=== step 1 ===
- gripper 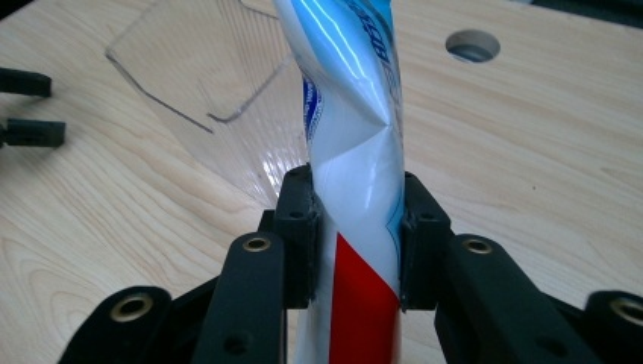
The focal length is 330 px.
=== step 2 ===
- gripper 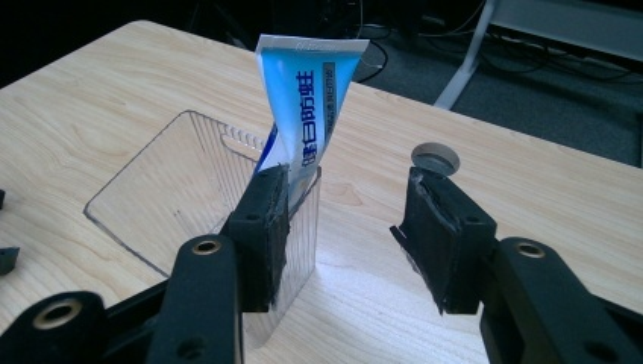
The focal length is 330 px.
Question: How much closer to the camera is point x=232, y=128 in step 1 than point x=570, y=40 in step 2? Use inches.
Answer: 43.2 in.

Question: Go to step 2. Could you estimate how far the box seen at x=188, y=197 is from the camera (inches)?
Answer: 10.0 in.

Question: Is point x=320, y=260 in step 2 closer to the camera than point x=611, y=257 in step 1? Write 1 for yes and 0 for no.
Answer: 0

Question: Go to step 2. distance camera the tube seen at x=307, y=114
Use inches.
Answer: 5.8 in.

